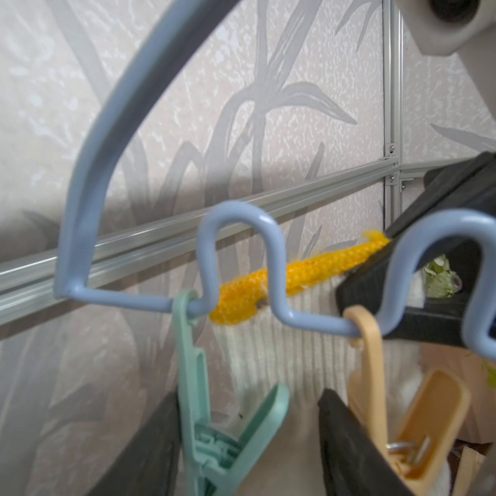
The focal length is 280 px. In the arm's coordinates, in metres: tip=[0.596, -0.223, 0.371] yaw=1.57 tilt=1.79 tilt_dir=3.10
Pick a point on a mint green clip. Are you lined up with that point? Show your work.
Mint green clip: at (219, 457)
Going straight down, the gripper lands at: (249, 404)
Error right in the picture ≈ -0.010 m
Error up in the picture ≈ -0.013 m
Picture right, in the arm's axes = (cos(yaw), sin(yaw)) = (cos(1.57), sin(1.57)) = (0.001, 1.000)
Picture up, in the arm's axes = (-sin(yaw), cos(yaw)) = (-1.000, 0.001)
Move = error right * picture right + error up * picture up = -0.010 * (0.001, 1.000) + (-0.013) * (-1.000, 0.001) = (0.013, -0.010) m
New position = tip + move = (0.596, -0.223) + (0.013, -0.010) = (0.609, -0.233) m
Distance to move = sqrt(0.013^2 + (-0.010)^2) = 0.016 m
Lined up (within 0.02 m)? 0.016 < 0.02, so yes
